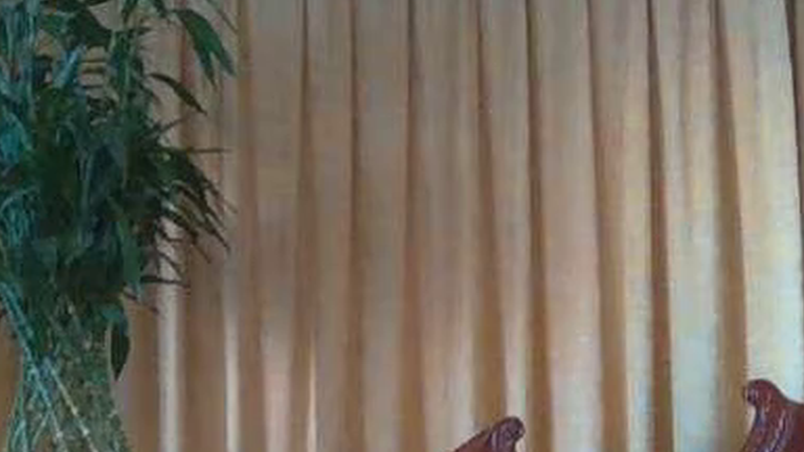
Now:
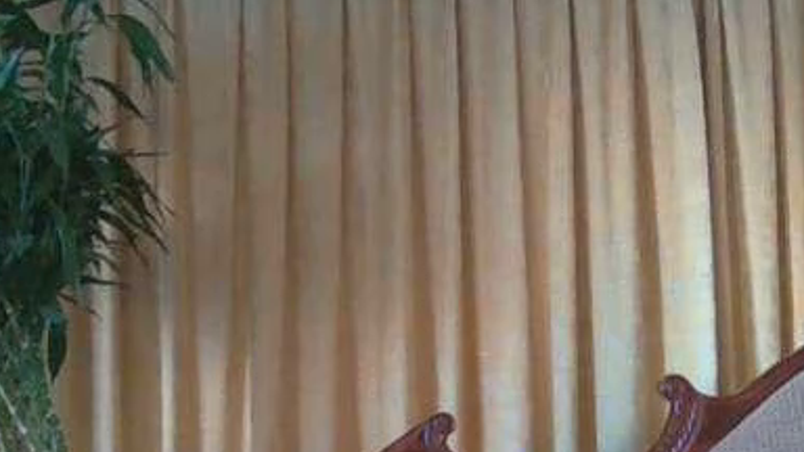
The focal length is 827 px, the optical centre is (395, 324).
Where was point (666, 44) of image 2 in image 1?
[752, 25]
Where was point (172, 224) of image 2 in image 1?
[235, 222]
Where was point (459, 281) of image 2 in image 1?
[529, 278]
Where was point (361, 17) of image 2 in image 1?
[427, 5]
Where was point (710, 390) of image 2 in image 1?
[799, 396]
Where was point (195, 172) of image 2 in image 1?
[259, 168]
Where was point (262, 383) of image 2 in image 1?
[326, 383]
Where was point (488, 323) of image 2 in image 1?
[559, 321]
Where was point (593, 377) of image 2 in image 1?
[671, 379]
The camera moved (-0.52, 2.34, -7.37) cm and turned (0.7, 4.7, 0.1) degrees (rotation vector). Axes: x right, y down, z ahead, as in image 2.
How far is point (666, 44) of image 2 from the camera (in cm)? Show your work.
In image 1: (752, 25)
Lens distortion: small
With the camera's turn undone = (752, 25) rotated by (-0.7, -4.7, -0.1) degrees = (672, 45)
Parallax in x = 672 - 666 = 6 px, too small to triangulate
Depth ~ 250.3 cm
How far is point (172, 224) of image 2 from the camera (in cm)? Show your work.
In image 1: (235, 222)
Lens distortion: small
With the camera's turn undone = (235, 222) rotated by (-0.7, -4.7, -0.1) degrees = (163, 231)
Parallax in x = 163 - 172 = -9 px, too small to triangulate
Depth ~ 257.4 cm
